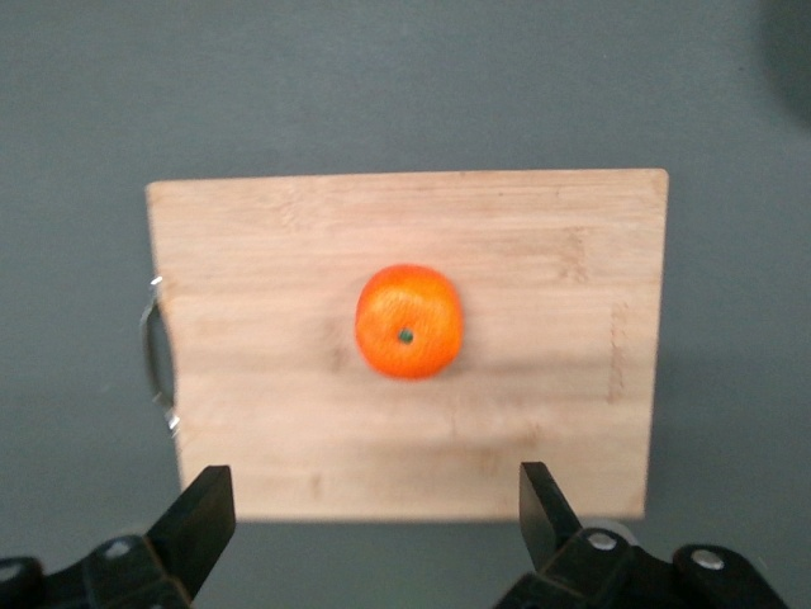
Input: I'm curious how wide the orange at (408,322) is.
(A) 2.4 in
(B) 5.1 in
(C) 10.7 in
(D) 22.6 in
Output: A
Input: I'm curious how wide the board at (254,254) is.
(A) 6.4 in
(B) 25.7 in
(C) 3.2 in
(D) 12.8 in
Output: D
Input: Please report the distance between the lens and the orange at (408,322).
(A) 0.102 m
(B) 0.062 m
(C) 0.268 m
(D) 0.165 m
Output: C
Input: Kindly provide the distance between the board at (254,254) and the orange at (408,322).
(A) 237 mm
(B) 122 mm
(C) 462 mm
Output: B
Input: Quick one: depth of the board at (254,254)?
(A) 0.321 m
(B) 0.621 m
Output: A
